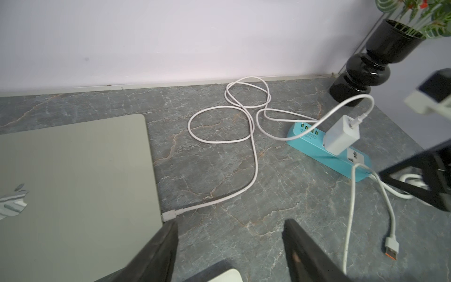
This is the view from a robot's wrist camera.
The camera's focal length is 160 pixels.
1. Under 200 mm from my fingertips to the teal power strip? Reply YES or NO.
NO
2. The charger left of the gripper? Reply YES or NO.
NO
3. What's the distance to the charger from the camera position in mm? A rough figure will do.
~272 mm
